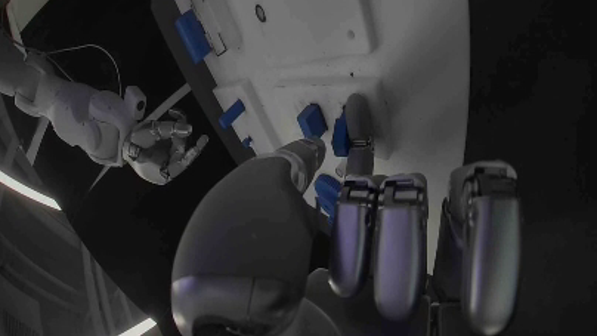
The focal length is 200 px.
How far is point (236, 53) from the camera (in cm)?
22.0
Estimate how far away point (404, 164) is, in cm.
14.8
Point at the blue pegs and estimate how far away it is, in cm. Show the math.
Pixel: (317, 121)
Edges: (299, 127), (324, 116)
Span in the image = sqrt((324 - 299)**2 + (127 - 116)**2) = 27 px
Real span ~ 2.1 cm
Distance from the camera = focal length * real span / span in the image = 200 * 2.1 / 27 = 15.6 cm
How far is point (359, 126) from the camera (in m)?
0.121
